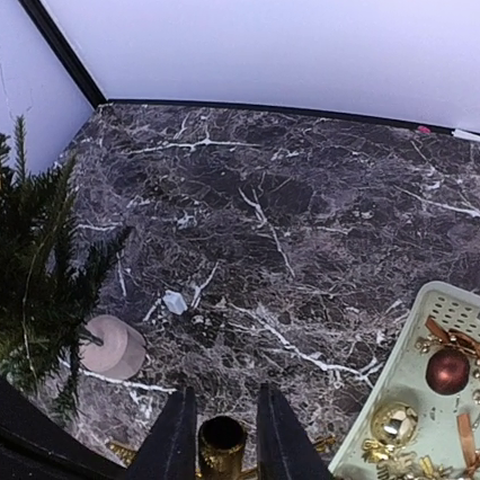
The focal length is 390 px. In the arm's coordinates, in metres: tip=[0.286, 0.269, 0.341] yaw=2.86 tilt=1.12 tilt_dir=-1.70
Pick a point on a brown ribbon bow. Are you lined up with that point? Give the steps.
Brown ribbon bow: pixel (454, 338)
Spot straight below the gripper: (226, 406)
Gap right in the picture ≈ 0.157 m
Gap up in the picture ≈ 0.086 m
Picture right, in the arm's axes = (cos(yaw), sin(yaw)) = (cos(2.86), sin(2.86)) = (-0.961, 0.278)
Picture up, in the arm's axes = (-sin(yaw), cos(yaw)) = (-0.278, -0.961)
Move = gap right × picture right + gap up × picture up = 0.157 × (-0.961, 0.278) + 0.086 × (-0.278, -0.961) = (-0.175, -0.039) m
Goal = tip + move = (0.286, 0.269) + (-0.175, -0.039) = (0.111, 0.230) m
Distance to move = √((-0.175)² + (-0.039)²) = 0.179 m
Lined up (within 0.02 m)? 0.179 ≥ 0.02, so no
